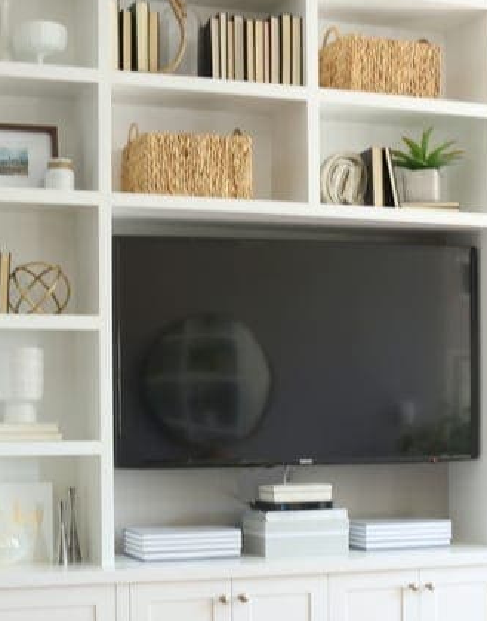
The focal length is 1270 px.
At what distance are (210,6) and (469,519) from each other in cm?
206

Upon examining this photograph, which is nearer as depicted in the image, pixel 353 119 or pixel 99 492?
pixel 99 492

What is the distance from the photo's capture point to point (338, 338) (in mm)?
4435

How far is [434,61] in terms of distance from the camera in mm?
4567

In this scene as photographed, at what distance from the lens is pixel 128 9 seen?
422cm

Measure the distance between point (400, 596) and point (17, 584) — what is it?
4.24ft

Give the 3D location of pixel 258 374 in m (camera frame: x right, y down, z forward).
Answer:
(0.05, 0.22, 4.32)

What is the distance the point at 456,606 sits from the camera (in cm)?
428

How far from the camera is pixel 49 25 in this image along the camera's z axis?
409cm

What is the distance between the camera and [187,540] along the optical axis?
406 cm

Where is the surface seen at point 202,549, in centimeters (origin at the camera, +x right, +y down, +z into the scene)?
(-13, 77, 408)

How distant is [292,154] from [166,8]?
0.66m

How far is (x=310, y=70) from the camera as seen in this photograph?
4.35 metres

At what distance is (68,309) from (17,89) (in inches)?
28.9

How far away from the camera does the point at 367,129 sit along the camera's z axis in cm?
476

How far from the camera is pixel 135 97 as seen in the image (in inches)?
171

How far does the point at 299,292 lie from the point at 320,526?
81 centimetres

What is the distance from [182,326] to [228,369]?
0.70 ft

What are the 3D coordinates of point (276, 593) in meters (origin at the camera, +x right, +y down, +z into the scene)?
(0.11, 0.91, 4.04)
